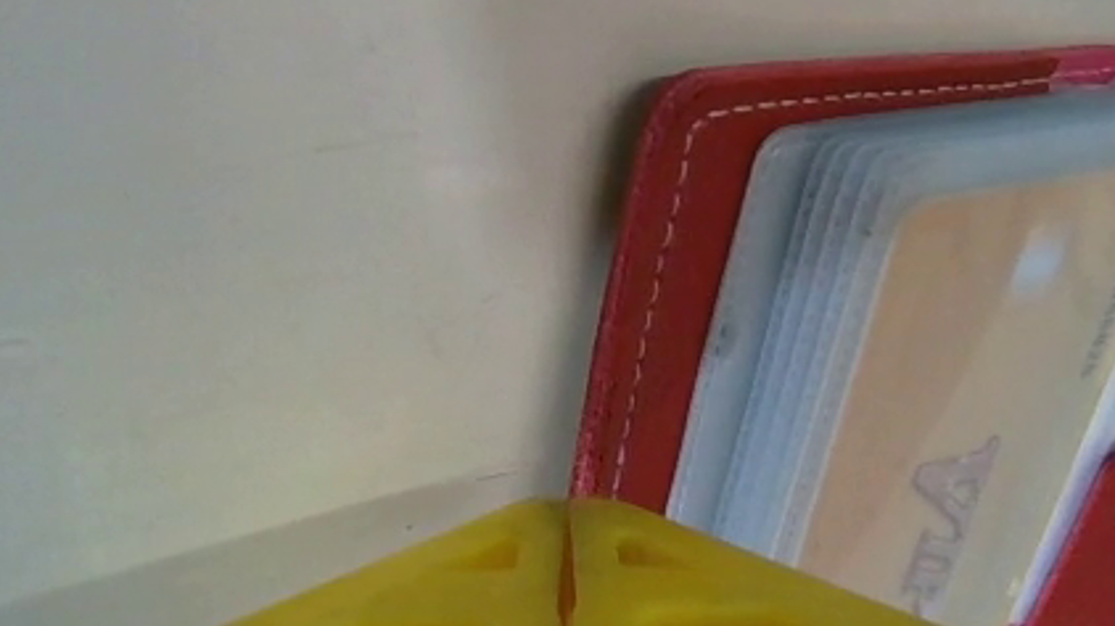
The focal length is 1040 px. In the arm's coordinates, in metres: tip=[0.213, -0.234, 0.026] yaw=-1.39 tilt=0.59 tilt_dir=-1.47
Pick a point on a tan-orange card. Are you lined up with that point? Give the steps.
Tan-orange card: pixel (997, 352)
Spot straight below the gripper: (512, 486)
Offset right in the image ≈ 0.052 m
Offset up in the image ≈ 0.003 m
Image right, in the arm's axes = (cos(yaw), sin(yaw)) = (cos(-1.39), sin(-1.39)) = (0.180, -0.984)
Image up, in the arm's axes = (-sin(yaw), cos(yaw)) = (0.984, 0.180)
Move = offset right × image right + offset up × image up = 0.052 × (0.180, -0.984) + 0.003 × (0.984, 0.180) = (0.012, -0.051) m
New position = tip + move = (0.213, -0.234) + (0.012, -0.051) = (0.225, -0.285) m
Length of the move = √(0.012² + (-0.051)²) = 0.052 m
Lined up (within 0.02 m)? 0.052 ≥ 0.02, so no
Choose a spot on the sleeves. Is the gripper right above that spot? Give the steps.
Sleeves: pixel (759, 326)
Spot straight below the gripper: (512, 486)
Offset right in the image ≈ 0.022 m
Offset up in the image ≈ 0.015 m
Image right, in the arm's axes = (cos(yaw), sin(yaw)) = (cos(-1.39), sin(-1.39)) = (0.180, -0.984)
Image up, in the arm's axes = (-sin(yaw), cos(yaw)) = (0.984, 0.180)
Move = offset right × image right + offset up × image up = 0.022 × (0.180, -0.984) + 0.015 × (0.984, 0.180) = (0.019, -0.019) m
New position = tip + move = (0.213, -0.234) + (0.019, -0.019) = (0.232, -0.253) m
Length of the move = √(0.019² + (-0.019)²) = 0.027 m
Lined up (within 0.02 m)? 0.027 ≥ 0.02, so no
